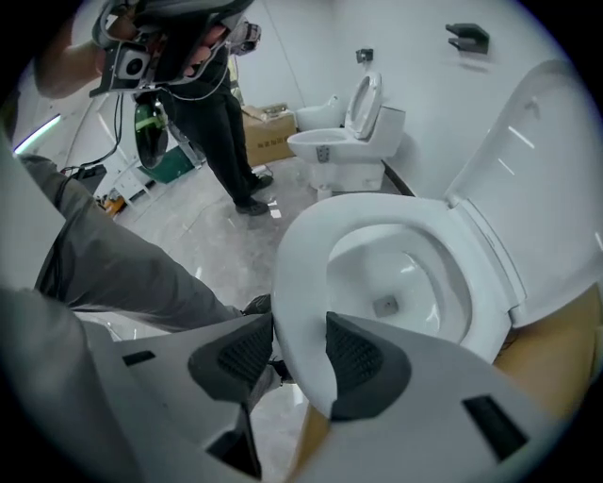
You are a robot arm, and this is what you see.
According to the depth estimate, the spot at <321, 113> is 1400 mm from the camera.
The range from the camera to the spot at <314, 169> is 899 mm.
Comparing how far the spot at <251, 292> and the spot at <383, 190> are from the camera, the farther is the spot at <383, 190>.
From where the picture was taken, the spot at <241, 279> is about 754 mm away.
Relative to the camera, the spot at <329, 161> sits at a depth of 818 mm.
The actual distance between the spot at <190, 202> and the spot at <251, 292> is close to 1354 mm.
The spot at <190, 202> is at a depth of 1323 mm.
